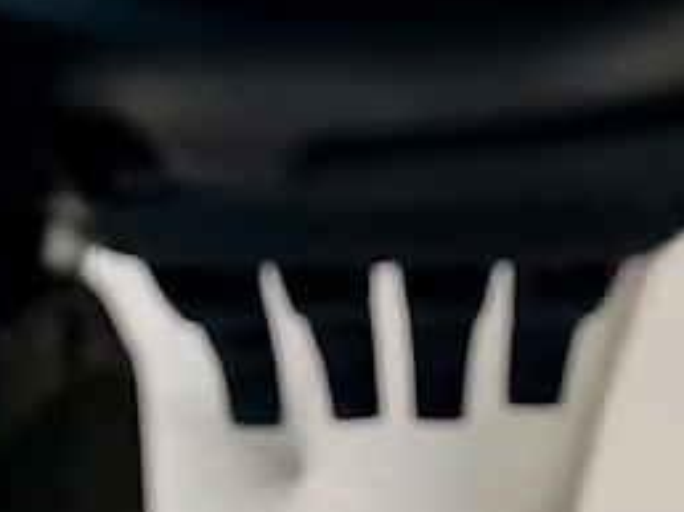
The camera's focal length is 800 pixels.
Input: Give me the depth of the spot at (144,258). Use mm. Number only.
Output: 82
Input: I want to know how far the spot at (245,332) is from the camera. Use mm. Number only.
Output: 125
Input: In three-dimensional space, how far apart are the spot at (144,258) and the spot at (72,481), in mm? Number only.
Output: 24
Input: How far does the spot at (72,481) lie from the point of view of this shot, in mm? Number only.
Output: 67
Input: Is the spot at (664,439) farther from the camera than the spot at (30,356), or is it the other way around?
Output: spot at (664,439)
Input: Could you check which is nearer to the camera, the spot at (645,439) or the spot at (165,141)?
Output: spot at (165,141)
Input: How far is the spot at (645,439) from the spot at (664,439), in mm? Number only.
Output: 18
